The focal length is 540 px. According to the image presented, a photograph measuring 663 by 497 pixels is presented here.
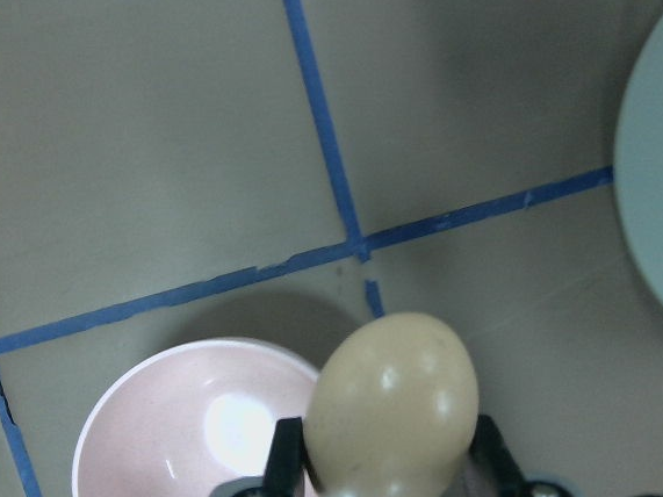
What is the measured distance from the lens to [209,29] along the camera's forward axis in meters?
0.297

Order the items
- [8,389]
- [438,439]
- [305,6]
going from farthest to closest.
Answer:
[8,389]
[305,6]
[438,439]

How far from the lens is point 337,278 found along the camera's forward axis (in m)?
0.310

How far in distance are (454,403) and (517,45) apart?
229 millimetres

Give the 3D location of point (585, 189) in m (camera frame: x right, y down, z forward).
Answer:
(0.146, -0.034, 0.305)

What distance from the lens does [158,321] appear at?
1.027 feet

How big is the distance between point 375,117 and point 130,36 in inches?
5.58

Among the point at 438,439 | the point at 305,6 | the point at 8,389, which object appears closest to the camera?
the point at 438,439

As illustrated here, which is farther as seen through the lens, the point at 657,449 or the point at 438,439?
the point at 657,449

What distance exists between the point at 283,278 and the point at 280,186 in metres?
0.053

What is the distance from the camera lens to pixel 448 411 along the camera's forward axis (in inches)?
5.57

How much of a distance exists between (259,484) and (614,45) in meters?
0.300

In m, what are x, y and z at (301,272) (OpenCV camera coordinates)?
(-0.017, 0.014, 0.310)

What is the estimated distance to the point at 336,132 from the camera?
300 millimetres

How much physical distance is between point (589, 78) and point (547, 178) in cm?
6.0

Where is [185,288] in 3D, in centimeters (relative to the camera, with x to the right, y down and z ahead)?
(-8.4, 2.3, 31.1)

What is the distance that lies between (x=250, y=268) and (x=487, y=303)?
13.8cm

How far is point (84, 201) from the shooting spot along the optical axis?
30.7 centimetres

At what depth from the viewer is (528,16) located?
29.6cm

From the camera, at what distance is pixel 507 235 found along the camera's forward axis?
1.003 ft

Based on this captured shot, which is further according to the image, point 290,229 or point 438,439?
point 290,229

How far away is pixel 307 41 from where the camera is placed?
0.966 feet

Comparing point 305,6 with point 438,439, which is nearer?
point 438,439
